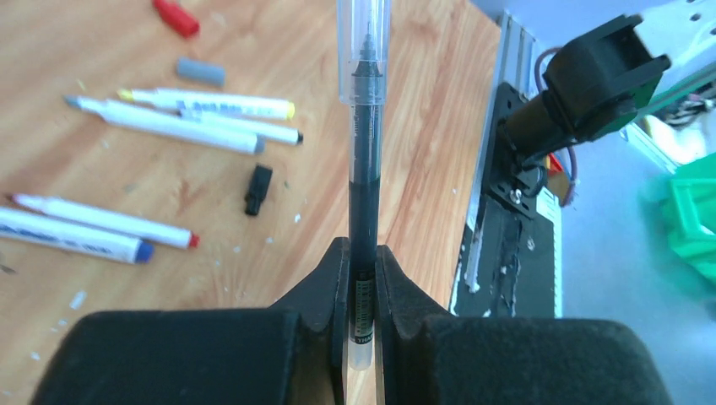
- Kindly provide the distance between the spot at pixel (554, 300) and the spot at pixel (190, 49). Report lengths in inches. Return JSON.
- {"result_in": 15.1}
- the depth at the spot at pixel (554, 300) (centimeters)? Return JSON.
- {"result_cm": 35.0}
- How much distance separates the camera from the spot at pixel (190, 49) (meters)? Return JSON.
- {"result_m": 0.263}
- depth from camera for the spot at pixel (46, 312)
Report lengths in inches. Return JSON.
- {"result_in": 6.5}
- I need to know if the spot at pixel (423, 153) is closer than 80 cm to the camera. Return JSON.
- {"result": true}
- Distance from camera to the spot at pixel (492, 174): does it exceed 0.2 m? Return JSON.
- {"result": true}
